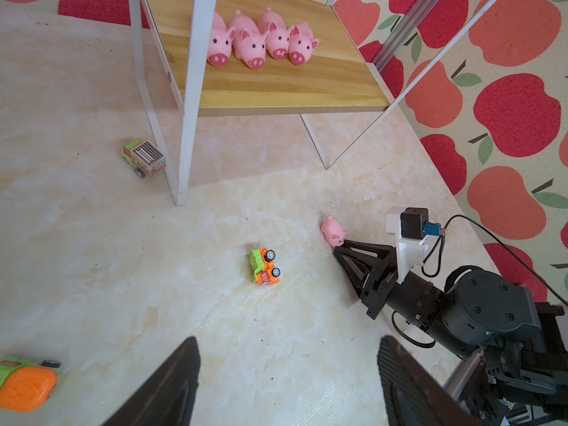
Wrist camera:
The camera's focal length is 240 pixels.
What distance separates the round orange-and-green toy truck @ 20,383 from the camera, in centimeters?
~19.3 centimeters.
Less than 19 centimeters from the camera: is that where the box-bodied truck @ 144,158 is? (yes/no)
No.
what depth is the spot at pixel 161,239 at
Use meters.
~0.306 meters.
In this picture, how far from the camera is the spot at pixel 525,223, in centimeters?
~59.4 centimeters.
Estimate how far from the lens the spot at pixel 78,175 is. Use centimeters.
~29.4 centimeters.
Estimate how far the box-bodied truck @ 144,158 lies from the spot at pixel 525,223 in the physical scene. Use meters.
~0.832 meters.
